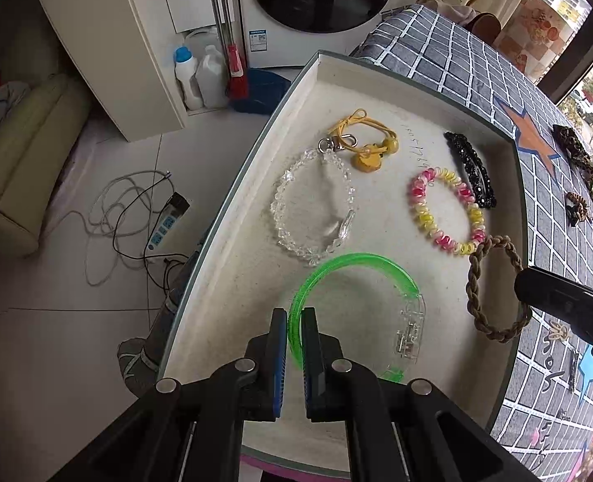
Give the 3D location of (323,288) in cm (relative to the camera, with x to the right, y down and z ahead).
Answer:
(1.6, 2.9, 15.2)

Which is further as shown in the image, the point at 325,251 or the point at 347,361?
the point at 325,251

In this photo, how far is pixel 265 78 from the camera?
89.6 cm

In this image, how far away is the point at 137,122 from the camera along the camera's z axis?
2.540ft

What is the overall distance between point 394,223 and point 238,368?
0.14 m

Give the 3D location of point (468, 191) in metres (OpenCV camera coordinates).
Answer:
(0.142, -0.042, 0.173)

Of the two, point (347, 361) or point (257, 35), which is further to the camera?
point (257, 35)

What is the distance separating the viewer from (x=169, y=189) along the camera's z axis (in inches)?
31.43

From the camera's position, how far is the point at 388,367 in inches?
5.35

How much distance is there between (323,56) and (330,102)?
48 millimetres

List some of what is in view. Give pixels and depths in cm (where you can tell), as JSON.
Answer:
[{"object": "black beaded clip", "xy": [472, 170], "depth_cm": 18.1}, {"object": "clear bead bracelet", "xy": [288, 220]}, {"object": "pink-and-yellow coil bracelet", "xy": [428, 220]}, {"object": "green translucent bangle", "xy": [358, 262]}, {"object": "yellow cord charm", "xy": [368, 149]}, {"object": "cream tray", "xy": [230, 201], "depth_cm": 13.9}]

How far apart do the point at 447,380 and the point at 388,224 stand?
12.3cm

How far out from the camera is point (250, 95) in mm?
836

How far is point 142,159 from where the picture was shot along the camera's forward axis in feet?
2.73

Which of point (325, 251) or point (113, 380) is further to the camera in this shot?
point (113, 380)

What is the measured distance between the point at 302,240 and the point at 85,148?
128.4 cm

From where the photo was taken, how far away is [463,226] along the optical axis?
172 mm

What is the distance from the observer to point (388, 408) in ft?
0.20
